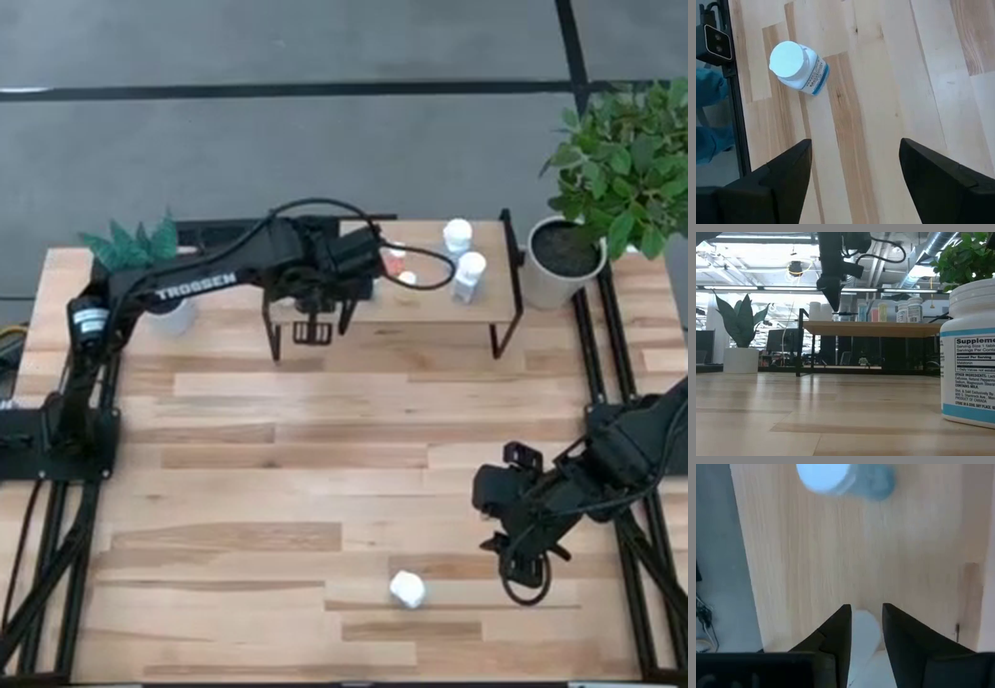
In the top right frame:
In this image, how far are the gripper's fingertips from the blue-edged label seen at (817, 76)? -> approx 16.1 cm
